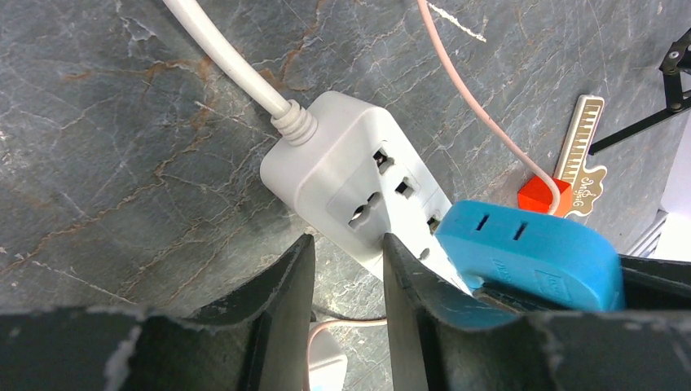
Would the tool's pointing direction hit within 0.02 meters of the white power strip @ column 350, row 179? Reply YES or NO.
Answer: NO
